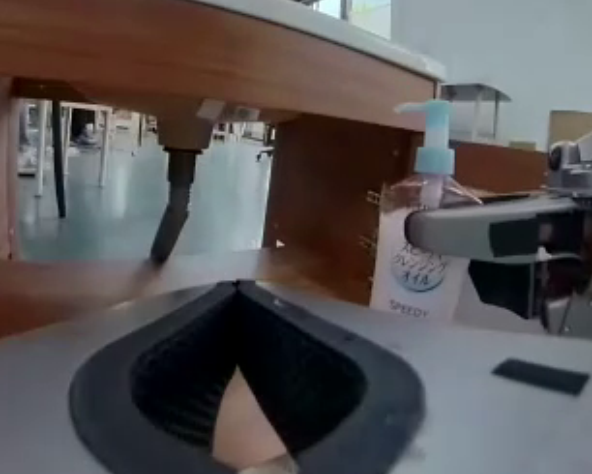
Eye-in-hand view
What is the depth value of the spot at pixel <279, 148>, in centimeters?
66.1
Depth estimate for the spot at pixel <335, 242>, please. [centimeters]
55.5
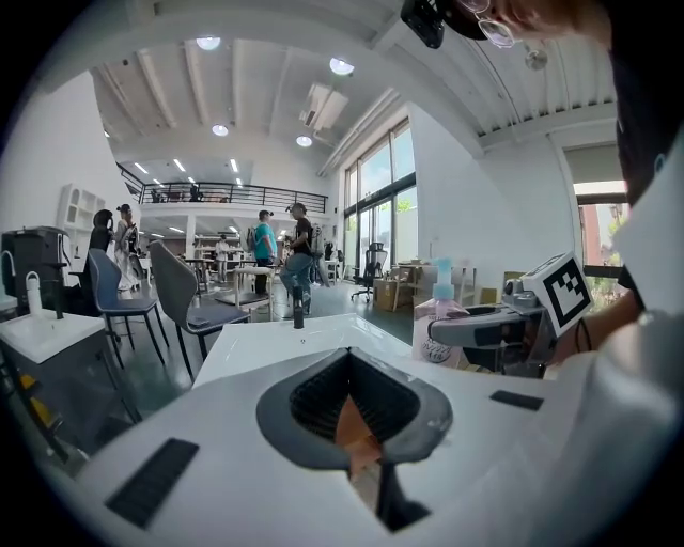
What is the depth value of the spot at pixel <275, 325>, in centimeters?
61.2
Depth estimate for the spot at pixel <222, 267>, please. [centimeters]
453.5
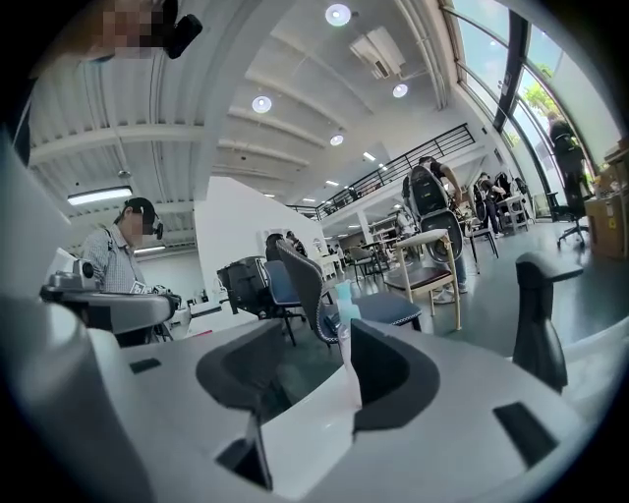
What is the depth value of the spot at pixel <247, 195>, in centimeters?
373.9
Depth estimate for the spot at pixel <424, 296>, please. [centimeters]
135.8
